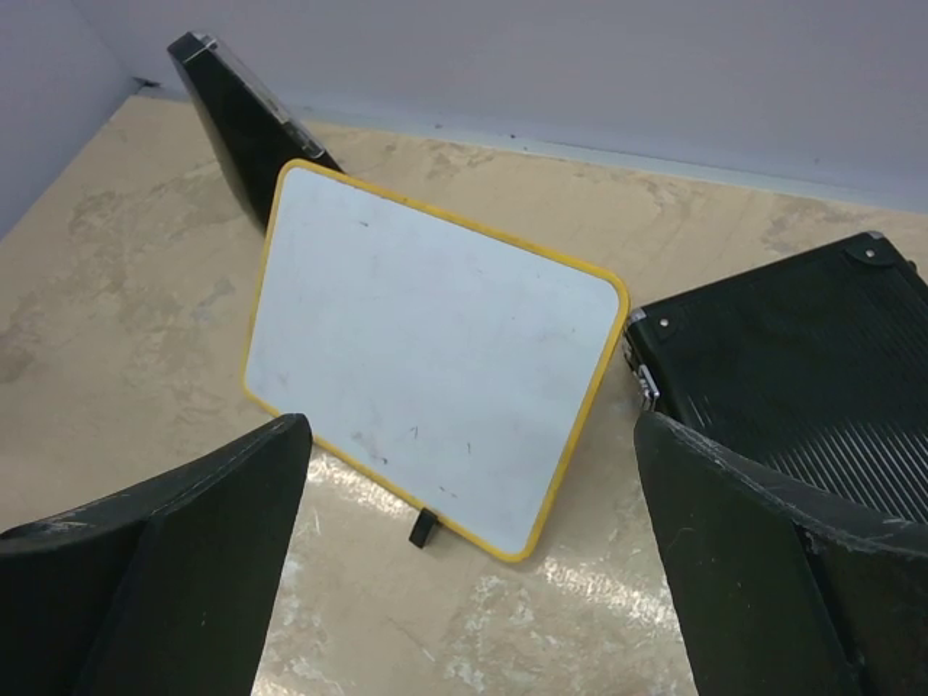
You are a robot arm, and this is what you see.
Teleop check — nudging the hand 400 mm forward, would it still be short of the whiteboard seen at (440, 348)? Answer yes or no.
no
Operator check: the whiteboard seen at (440, 348) left or right of TCP?
I'd say left.
